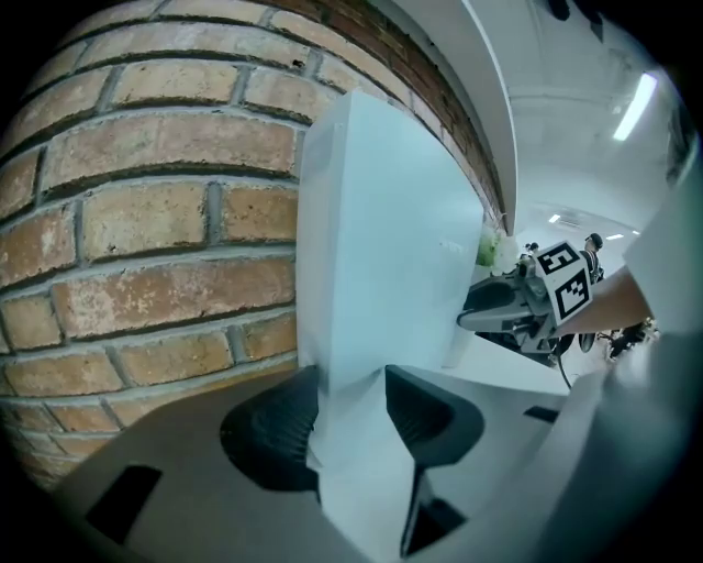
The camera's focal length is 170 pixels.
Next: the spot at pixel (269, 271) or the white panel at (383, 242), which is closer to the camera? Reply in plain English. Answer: Checking the spot at pixel (269, 271) against the white panel at (383, 242), the one with less depth is the white panel at (383, 242).
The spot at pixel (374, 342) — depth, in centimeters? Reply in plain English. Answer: The estimated depth of the spot at pixel (374, 342) from the camera is 10.0 cm.
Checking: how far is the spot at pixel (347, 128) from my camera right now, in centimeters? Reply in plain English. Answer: The spot at pixel (347, 128) appears at a camera distance of 6.2 cm.
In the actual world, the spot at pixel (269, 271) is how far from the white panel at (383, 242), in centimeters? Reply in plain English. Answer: From the spot at pixel (269, 271) to the white panel at (383, 242) it is 10.7 cm.
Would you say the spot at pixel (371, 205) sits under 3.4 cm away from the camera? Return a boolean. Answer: False
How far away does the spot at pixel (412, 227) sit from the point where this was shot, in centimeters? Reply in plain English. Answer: The depth of the spot at pixel (412, 227) is 9.7 cm.
